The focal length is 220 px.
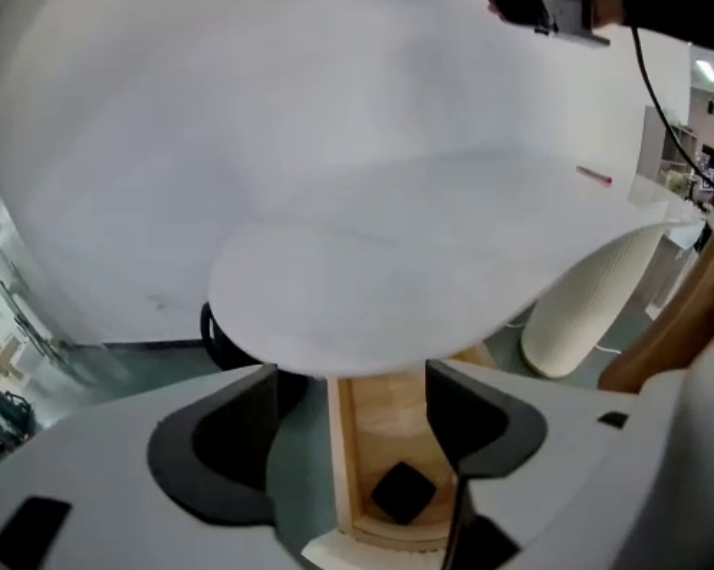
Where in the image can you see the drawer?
[379, 431]

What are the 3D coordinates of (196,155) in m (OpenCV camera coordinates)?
(-0.558, -0.430, 0.560)

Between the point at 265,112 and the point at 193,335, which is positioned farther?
the point at 193,335

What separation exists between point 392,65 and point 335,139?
28.6cm

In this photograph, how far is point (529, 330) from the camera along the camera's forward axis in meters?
0.674

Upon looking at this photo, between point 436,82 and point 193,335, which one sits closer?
point 436,82

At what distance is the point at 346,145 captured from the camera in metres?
0.581

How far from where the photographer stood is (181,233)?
2.419 ft

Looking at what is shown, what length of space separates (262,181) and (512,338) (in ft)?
3.739

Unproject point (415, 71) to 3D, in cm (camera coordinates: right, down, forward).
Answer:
(17.4, -61.1, 43.7)

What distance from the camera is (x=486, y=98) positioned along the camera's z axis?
0.474 meters

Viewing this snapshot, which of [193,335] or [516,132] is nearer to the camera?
[516,132]

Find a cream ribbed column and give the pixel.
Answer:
[601,299]

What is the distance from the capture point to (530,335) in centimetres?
66.3

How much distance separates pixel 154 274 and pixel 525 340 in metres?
1.663

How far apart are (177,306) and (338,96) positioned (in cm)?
123.1

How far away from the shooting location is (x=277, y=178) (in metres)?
0.641

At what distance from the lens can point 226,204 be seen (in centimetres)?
68.4

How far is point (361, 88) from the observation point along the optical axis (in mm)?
471
